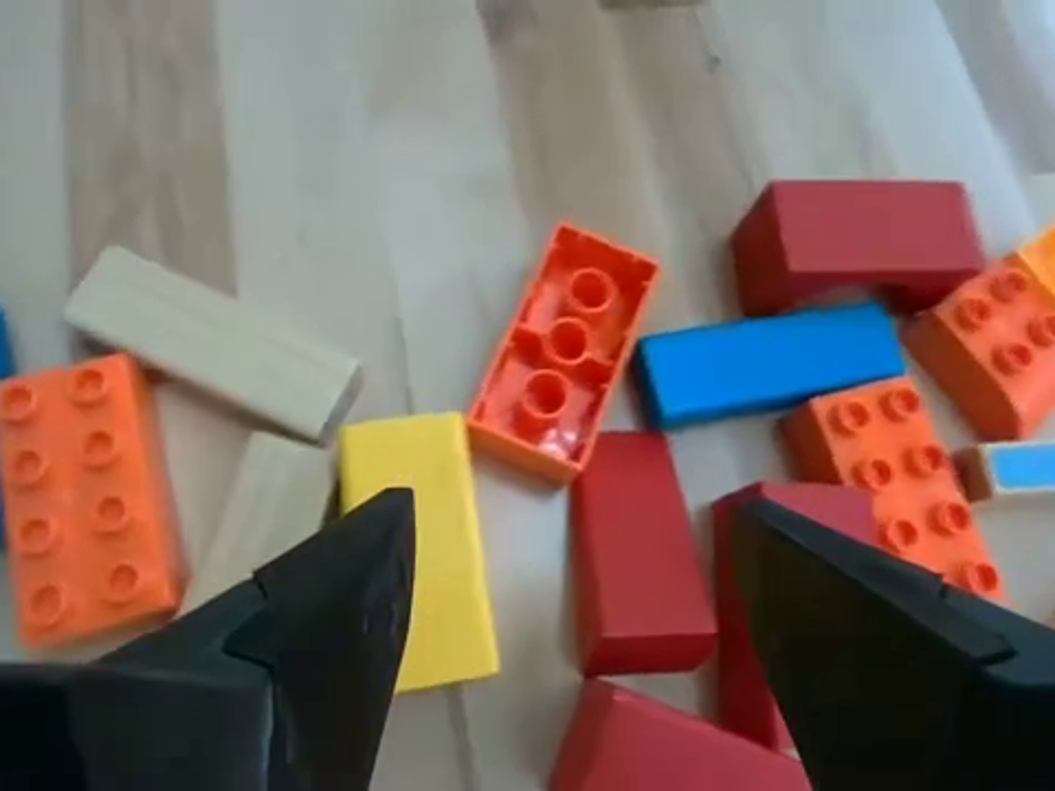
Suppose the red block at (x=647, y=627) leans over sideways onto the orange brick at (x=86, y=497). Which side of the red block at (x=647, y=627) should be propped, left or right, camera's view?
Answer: left
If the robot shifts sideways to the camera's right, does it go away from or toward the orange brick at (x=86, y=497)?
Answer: away from
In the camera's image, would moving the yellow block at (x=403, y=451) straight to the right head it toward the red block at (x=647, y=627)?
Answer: yes
